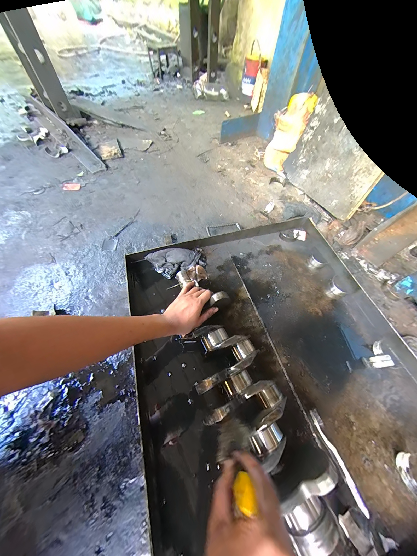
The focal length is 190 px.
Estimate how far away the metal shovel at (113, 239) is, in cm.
73.8
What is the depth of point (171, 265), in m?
0.613
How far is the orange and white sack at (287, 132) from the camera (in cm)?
97.4
